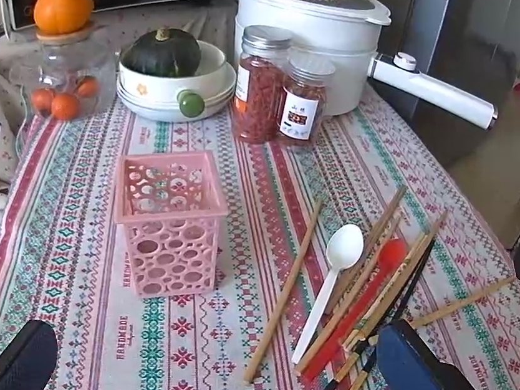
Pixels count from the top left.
> Facing the lens head-on, would the green squash be off to your left or right?
Right
> Would lifting the green squash straight up in the picture leave it on the left side of the image?
Yes
